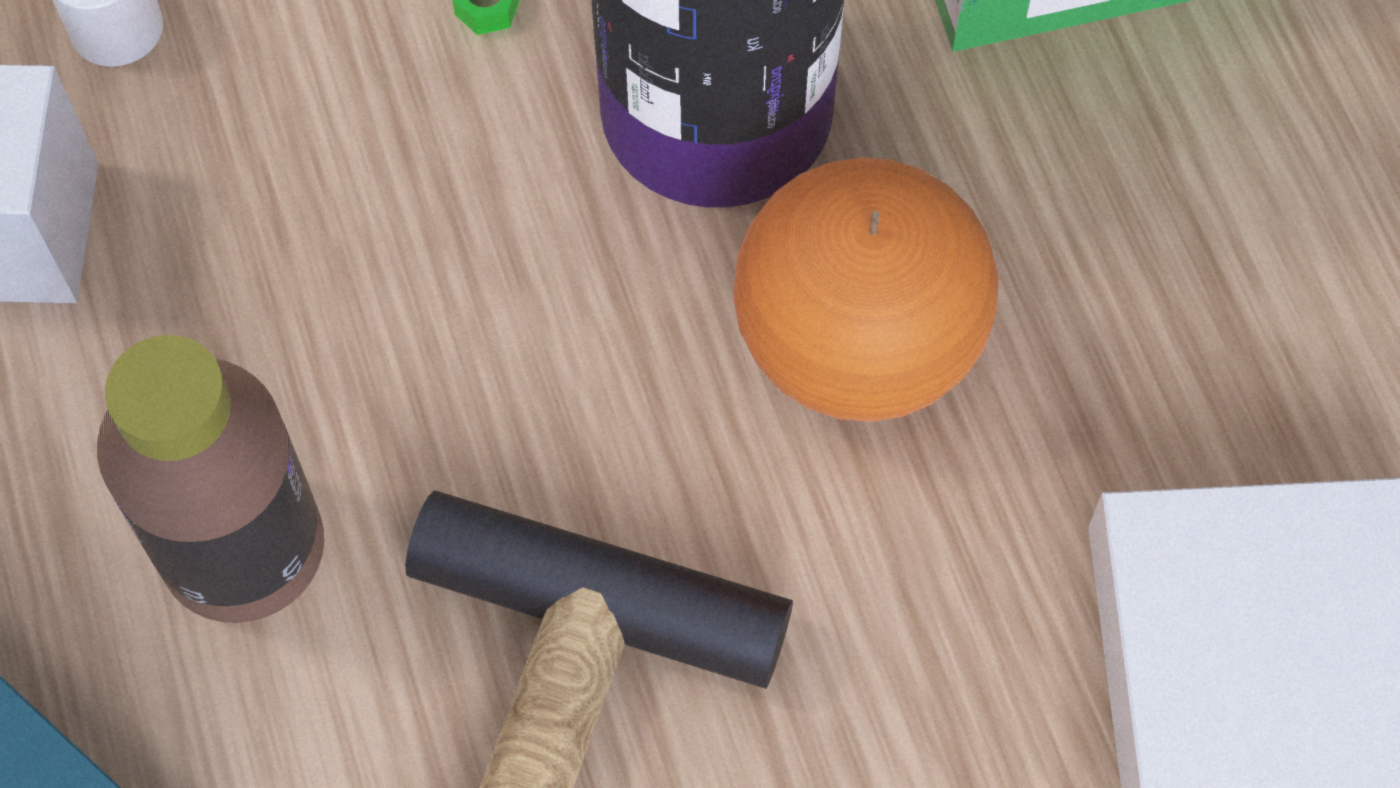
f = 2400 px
Q1. What's the depth to the bottle seen at column 208, row 480? Answer in a sentence.
A1. The camera sees the bottle seen at column 208, row 480 at a depth of 63.1 cm.

Q2. Which is nearer to the camera, would you say: the surface at column 1302, row 141 or the surface at column 1136, row 760? Answer in a sentence.
A2. Comparing how far the surface at column 1302, row 141 and the surface at column 1136, row 760 are from the camera, the nearer is the surface at column 1136, row 760.

Q3. I want to know how far the hammer seen at column 585, row 623 is from the surface at column 274, row 186. Reply in plain English.
A3. Straight-line distance, the hammer seen at column 585, row 623 to the surface at column 274, row 186: 18.9 cm.

Q4. Tell which is farther away: the surface at column 45, row 728 or the surface at column 274, row 186. Answer in a sentence.
A4. Between the surface at column 45, row 728 and the surface at column 274, row 186, the more distant from the lens is the surface at column 274, row 186.

